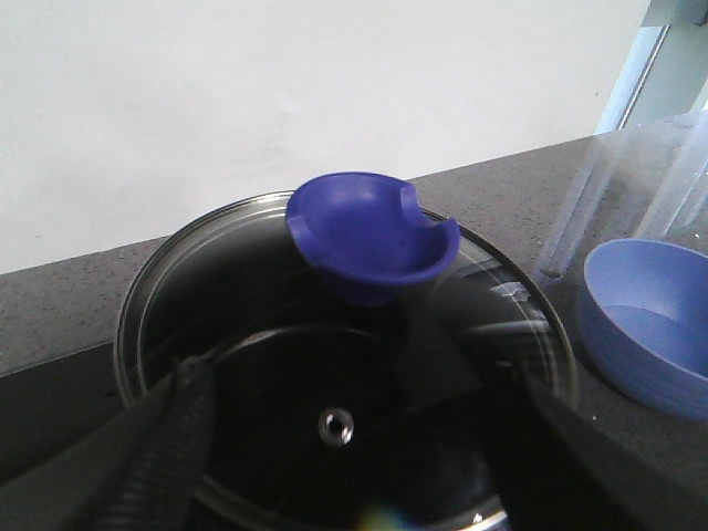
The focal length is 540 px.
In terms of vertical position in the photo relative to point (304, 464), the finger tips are further up.
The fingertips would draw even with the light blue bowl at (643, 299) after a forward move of 29.3 cm.
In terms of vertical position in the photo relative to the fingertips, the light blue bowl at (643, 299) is further up.
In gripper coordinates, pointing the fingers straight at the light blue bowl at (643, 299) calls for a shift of 23.3 cm to the right and 12.2 cm down.
